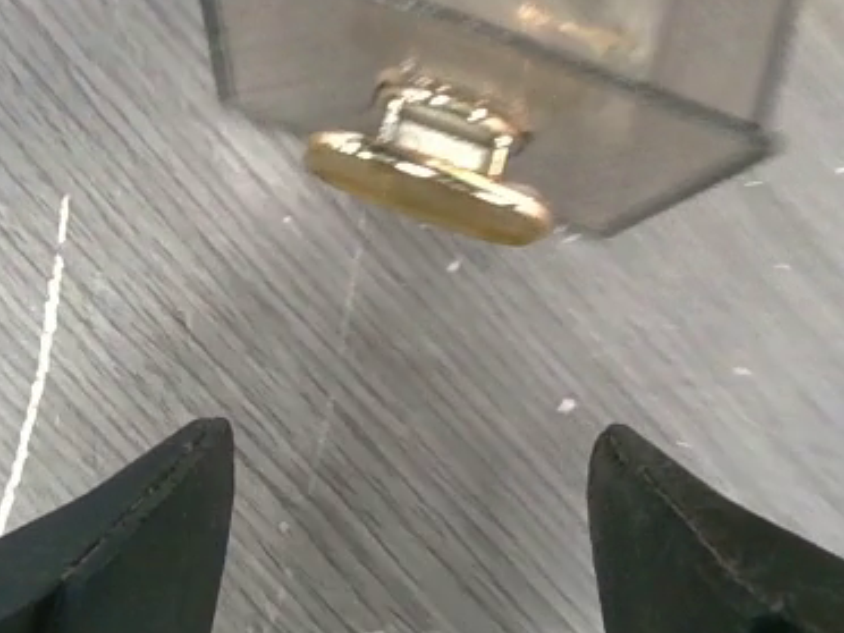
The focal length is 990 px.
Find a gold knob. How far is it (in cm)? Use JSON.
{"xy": [425, 164], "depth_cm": 14.8}
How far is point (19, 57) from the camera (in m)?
0.18
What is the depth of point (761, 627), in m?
0.07
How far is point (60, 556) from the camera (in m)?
0.09
